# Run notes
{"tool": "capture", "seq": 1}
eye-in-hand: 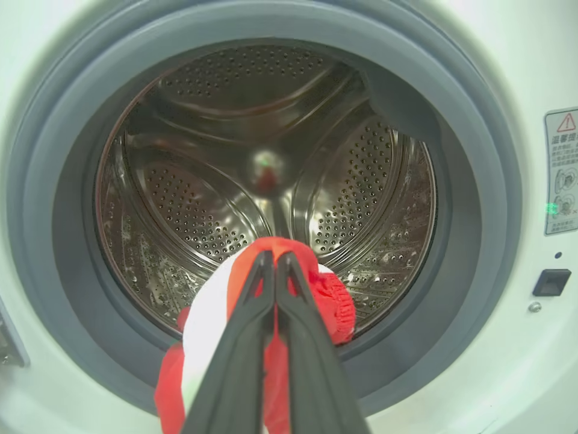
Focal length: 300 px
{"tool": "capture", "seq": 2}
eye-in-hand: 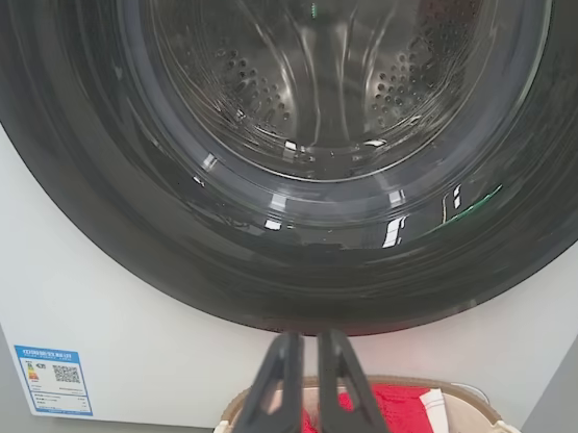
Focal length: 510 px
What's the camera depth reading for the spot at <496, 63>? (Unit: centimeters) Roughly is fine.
41 centimeters.

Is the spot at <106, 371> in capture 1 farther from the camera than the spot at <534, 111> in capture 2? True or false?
False.

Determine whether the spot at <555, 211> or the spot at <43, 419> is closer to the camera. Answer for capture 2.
The spot at <555, 211>.

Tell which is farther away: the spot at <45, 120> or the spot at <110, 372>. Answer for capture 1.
The spot at <110, 372>.

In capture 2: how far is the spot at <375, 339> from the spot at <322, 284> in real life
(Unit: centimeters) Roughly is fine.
12 centimeters.

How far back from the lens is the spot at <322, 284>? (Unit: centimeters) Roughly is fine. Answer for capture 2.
45 centimeters.

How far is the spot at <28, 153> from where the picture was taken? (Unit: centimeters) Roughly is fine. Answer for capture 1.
18 centimeters.

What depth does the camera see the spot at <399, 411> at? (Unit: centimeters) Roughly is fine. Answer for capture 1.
27 centimeters.

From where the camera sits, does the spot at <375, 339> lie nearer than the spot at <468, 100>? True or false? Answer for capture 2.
False.

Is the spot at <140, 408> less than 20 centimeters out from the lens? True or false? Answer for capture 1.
False.

